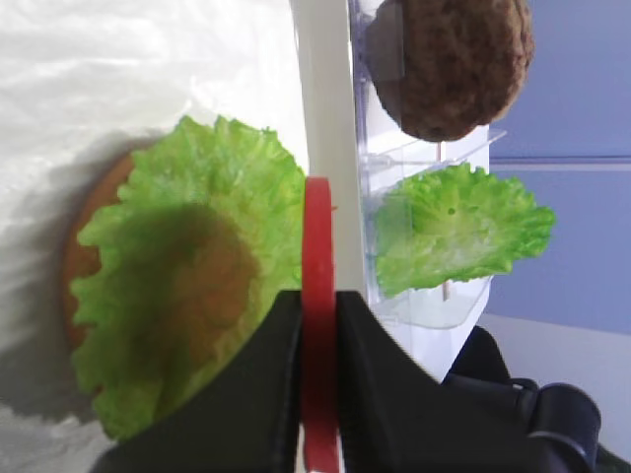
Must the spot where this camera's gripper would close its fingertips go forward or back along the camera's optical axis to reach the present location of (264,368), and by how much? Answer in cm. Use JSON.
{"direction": "back", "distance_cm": 4.0}

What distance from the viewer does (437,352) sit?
459 mm

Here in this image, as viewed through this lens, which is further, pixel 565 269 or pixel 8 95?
pixel 565 269

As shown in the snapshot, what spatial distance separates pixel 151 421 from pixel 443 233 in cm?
21.3

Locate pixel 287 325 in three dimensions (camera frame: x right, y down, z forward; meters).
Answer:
(-0.006, 0.022, 0.097)

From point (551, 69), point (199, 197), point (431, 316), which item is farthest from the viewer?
point (551, 69)

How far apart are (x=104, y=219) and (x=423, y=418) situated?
95mm

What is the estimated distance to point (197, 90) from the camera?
0.18 metres

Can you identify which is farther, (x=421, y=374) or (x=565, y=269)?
(x=565, y=269)

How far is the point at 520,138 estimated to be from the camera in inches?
39.53

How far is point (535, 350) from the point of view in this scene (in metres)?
1.11

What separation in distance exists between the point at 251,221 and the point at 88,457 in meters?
0.09

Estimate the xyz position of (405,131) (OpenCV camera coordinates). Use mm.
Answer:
(51, -48, 280)

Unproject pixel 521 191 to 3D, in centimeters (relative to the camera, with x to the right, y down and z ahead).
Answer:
(11.7, -1.3, 27.9)

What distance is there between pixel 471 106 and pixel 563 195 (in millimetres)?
849

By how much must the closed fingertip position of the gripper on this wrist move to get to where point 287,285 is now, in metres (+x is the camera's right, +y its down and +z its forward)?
(-0.013, 0.001, 0.077)

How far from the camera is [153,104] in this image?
160 millimetres

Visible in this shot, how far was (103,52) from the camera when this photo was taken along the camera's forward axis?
0.14 meters

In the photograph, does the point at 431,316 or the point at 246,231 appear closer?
the point at 246,231

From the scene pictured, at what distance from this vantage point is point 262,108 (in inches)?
8.15

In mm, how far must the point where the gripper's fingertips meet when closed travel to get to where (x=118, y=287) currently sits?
54

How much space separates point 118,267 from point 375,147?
0.21m

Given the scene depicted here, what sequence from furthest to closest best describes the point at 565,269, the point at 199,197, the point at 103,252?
the point at 565,269 → the point at 199,197 → the point at 103,252

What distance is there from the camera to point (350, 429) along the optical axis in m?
0.09

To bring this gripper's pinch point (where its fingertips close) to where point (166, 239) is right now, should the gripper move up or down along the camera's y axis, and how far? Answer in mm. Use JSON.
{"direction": "up", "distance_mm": 20}

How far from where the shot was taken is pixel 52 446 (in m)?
0.14

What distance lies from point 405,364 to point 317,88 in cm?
17.3
